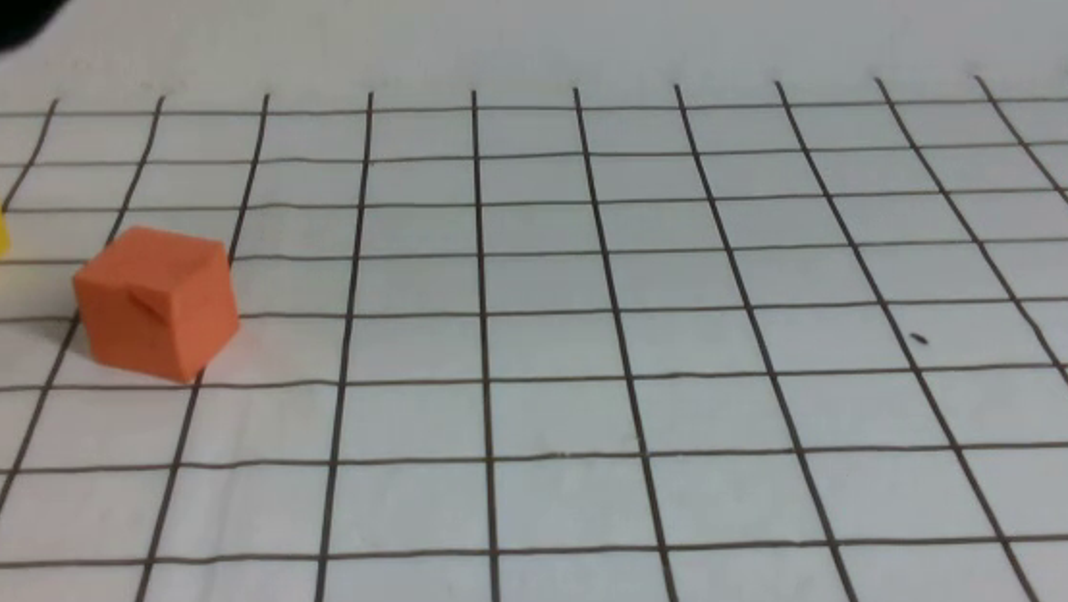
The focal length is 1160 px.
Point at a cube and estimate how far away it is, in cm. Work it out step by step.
Position in the image: (157, 307)
Edges: (76, 286), (238, 320)
Size in pixels = √((238 - 76)² + (320 - 286)²) = 166 px
Physical size ≈ 4.6 cm
Depth = focal length × physical size / size in pixels = 1160 × 4.6 / 166 = 32.1 cm
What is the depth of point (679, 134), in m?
0.44
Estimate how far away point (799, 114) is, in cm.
44.7
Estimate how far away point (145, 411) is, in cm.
32.3
